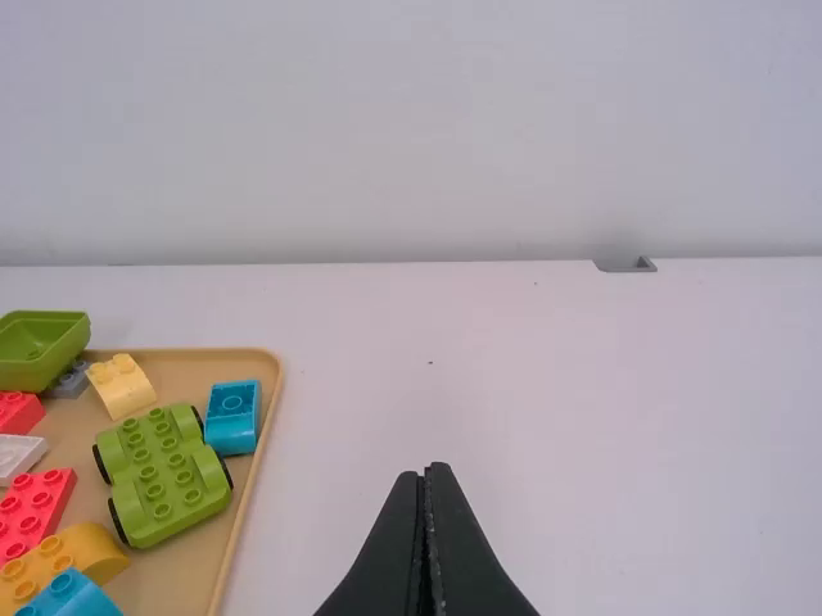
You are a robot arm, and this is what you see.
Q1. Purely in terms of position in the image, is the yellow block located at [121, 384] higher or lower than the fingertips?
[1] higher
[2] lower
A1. 1

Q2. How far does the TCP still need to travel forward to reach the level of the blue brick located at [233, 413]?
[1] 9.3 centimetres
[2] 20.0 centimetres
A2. 2

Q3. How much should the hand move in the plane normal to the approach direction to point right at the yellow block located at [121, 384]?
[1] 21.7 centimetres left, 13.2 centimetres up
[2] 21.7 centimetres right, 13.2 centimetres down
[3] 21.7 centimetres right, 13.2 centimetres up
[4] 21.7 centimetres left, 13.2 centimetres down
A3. 4

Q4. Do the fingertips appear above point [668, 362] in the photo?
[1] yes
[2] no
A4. 2

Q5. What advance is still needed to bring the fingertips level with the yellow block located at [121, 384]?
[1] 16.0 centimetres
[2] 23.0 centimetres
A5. 2

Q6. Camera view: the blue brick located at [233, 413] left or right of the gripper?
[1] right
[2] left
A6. 2

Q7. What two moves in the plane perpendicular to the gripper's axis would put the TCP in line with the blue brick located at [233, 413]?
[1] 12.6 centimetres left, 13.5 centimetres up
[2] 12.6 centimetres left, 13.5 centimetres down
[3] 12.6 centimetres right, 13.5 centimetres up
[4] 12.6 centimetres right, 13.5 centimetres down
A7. 2

